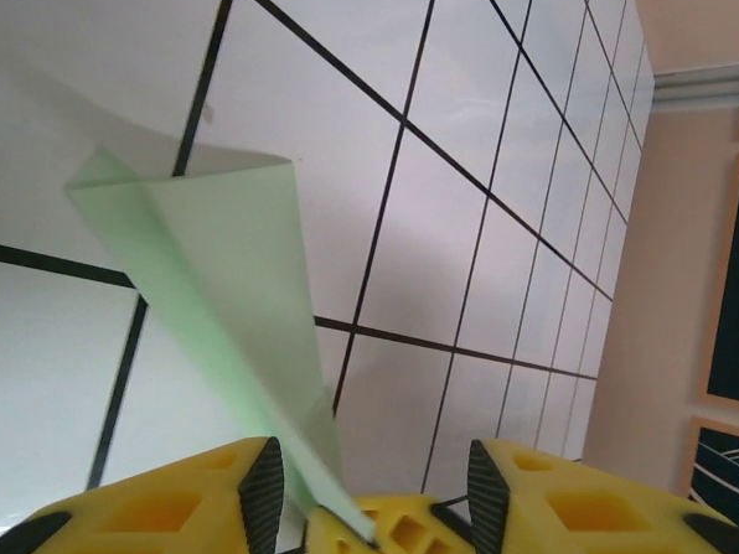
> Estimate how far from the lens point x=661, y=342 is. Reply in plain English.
I'd estimate 63.7 cm.
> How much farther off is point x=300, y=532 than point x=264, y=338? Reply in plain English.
Approximately 2.9 cm.
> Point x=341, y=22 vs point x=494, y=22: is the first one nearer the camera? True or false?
True.
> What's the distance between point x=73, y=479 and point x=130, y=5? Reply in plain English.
roughly 13.1 cm
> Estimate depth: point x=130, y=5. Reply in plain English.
It's about 13.1 cm away.
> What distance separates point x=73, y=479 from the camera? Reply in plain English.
Looks like 13.5 cm.
